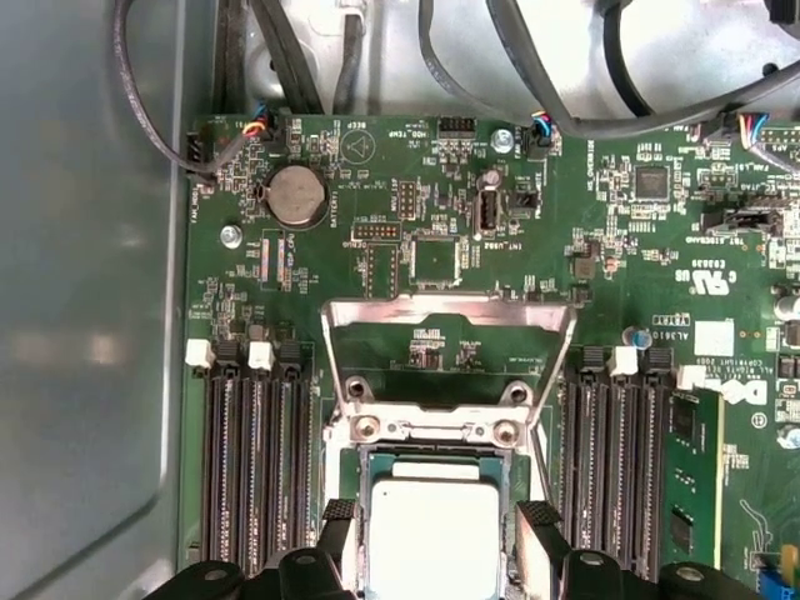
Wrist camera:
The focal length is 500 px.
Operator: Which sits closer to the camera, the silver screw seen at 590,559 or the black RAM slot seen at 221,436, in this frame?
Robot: the silver screw
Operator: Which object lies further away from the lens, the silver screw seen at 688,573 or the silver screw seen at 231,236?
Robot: the silver screw seen at 231,236
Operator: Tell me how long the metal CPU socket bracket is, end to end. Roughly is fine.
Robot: ~3 in
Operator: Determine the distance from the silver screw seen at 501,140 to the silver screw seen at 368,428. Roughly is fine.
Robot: ~4 in
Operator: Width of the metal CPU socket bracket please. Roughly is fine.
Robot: ~2 in
